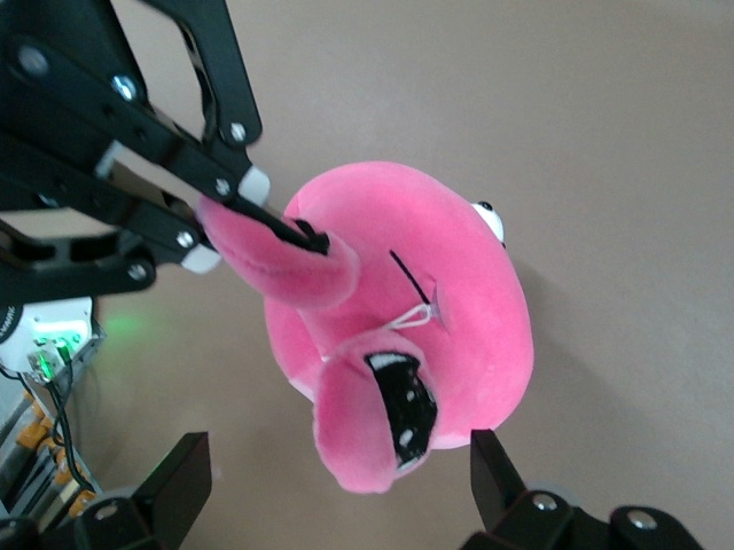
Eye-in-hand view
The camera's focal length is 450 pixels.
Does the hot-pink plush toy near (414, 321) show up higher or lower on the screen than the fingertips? higher
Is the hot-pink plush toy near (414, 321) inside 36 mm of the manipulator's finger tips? no
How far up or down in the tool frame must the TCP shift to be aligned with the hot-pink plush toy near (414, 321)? 37 mm up
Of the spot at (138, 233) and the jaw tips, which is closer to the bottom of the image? the jaw tips
